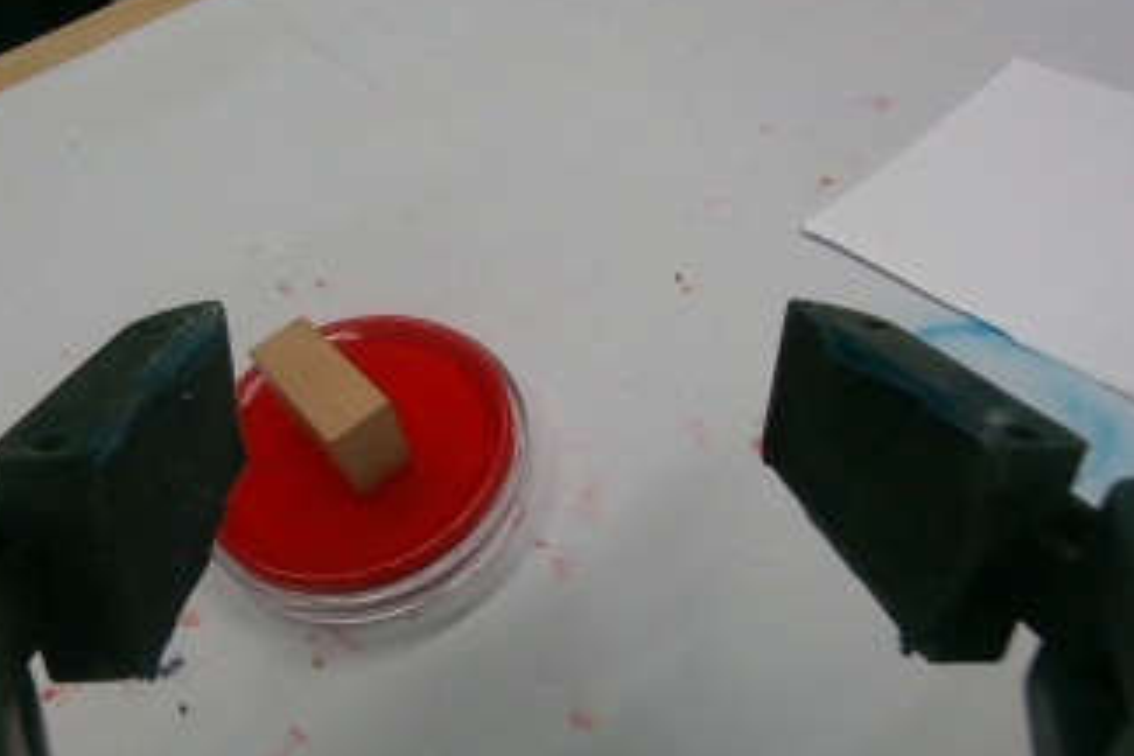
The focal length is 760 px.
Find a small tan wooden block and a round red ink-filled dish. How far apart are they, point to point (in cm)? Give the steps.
Small tan wooden block: pixel (323, 404), depth ≈ 15.5 cm
Round red ink-filled dish: pixel (446, 505), depth ≈ 16.4 cm
Difference across the image ≈ 3.3 cm
Depth difference = 16.4 - 15.5 = 0.9 cm
Straight-line distance = sqrt(difference across the image^2 + depth difference^2) = sqrt(3.3^2 + 0.9^2) = 3.4 cm
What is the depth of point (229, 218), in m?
0.266
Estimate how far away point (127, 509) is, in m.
0.078
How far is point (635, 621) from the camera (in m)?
0.156
